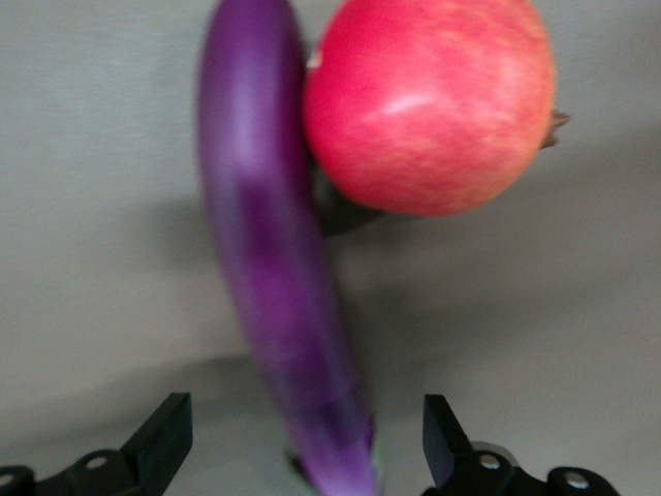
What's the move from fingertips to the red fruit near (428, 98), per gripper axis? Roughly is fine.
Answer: right 4 centimetres, up 11 centimetres, back 5 centimetres
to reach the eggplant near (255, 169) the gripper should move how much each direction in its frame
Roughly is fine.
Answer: left 1 centimetre, up 9 centimetres, back 3 centimetres
